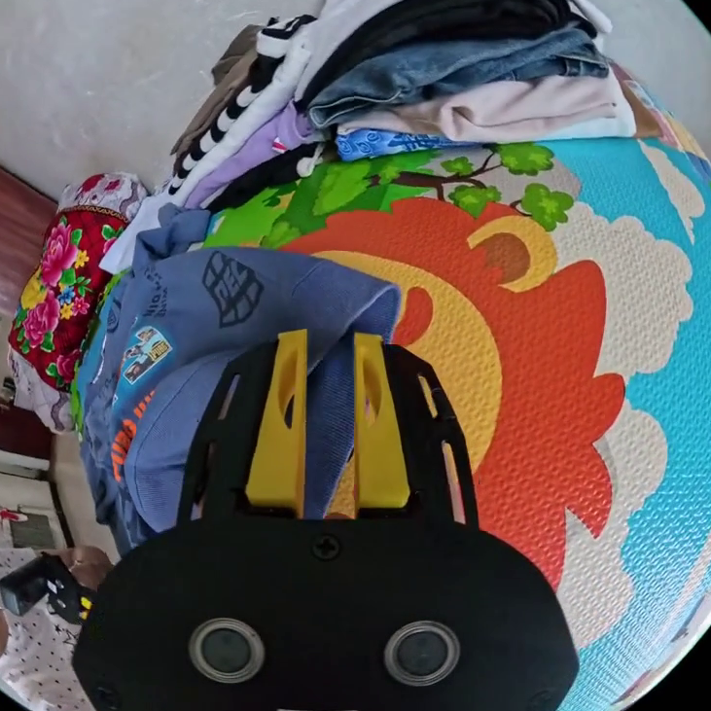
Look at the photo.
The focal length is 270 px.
* **the surface at column 436, row 325 z-depth:** 17.1 cm
* **the surface at column 452, row 434 range from camera:** 7.9 cm
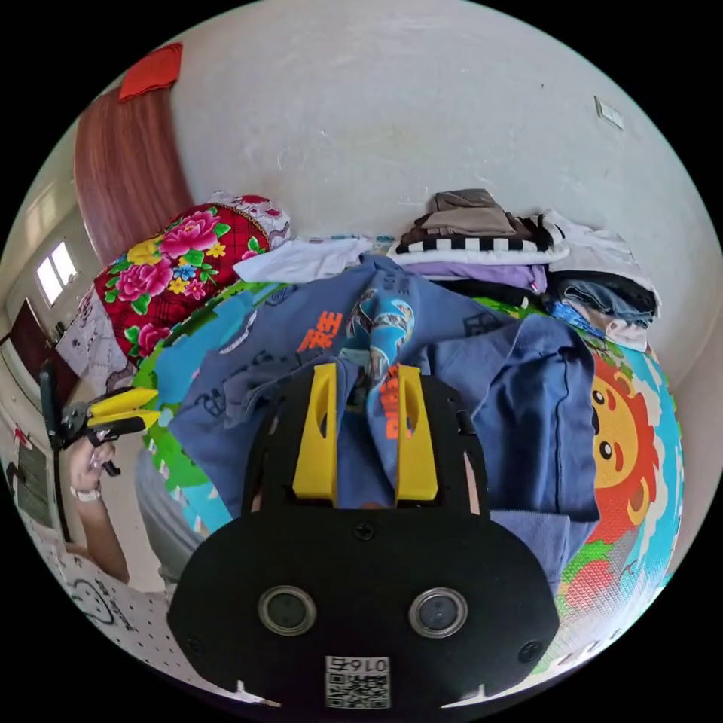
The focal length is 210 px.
* **the surface at column 301, row 237 z-depth:** 79.0 cm
* **the surface at column 510, row 489 range from camera:** 15.8 cm
